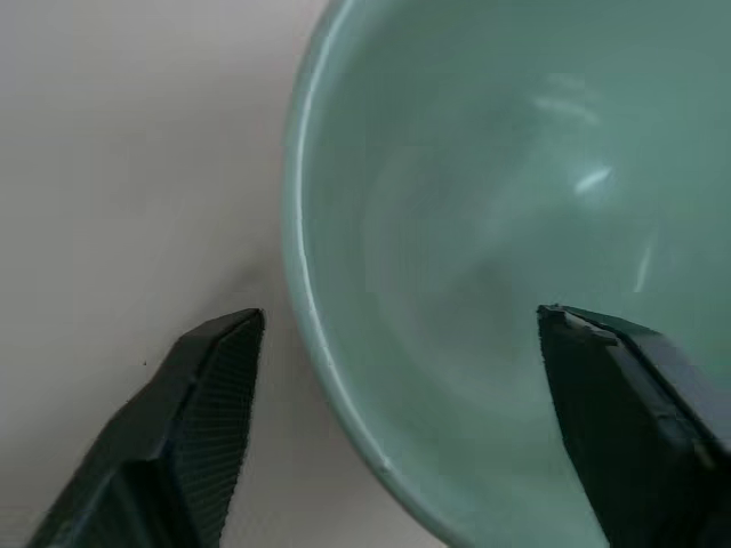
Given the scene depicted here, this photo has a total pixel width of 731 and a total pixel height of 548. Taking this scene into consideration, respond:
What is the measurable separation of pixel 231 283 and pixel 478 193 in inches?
2.69

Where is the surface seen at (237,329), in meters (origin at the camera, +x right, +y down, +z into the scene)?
(-0.023, 0.011, 0.085)

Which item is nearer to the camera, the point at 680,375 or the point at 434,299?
the point at 680,375

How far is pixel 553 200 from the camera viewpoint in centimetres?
12.5

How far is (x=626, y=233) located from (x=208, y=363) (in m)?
0.117

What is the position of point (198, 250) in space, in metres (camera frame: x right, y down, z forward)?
(-0.040, -0.006, 0.110)

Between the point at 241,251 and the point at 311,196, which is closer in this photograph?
the point at 311,196

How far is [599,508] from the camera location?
0.237 feet

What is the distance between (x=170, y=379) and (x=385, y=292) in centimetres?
5.5

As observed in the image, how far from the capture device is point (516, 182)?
0.401ft

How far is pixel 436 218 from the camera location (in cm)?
11.6

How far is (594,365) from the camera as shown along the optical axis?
0.248ft

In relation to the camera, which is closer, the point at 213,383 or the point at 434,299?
the point at 213,383

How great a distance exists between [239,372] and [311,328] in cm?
3.1

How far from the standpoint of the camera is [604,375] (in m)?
0.072

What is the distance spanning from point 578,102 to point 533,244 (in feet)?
0.130

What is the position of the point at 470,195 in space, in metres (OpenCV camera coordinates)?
(0.029, -0.021, 0.119)

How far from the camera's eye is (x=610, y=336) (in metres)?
0.074

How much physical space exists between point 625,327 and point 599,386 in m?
0.011

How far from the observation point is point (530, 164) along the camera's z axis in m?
0.122

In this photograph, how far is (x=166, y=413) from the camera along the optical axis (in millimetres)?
62
